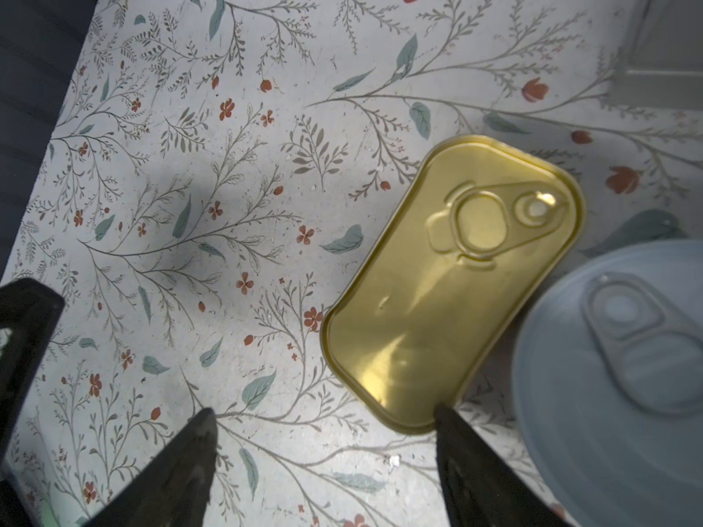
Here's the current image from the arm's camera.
Input: Which of these two is further from the camera: the silver-topped can at (x=633, y=379), the gold tin at (x=451, y=282)?
Output: The gold tin sits farther back.
Input: What's the distance to the floral floor at (x=195, y=182) from the camera position in mm?
Output: Its depth is about 231 millimetres.
Input: i need the depth for the spot at pixel (x=157, y=184)
Measure in mm.
Output: Estimated at 248 millimetres.
Input: Looking at this photo, what's the depth of the spot at pixel (x=141, y=299) in mm?
Output: Depth: 236 millimetres.
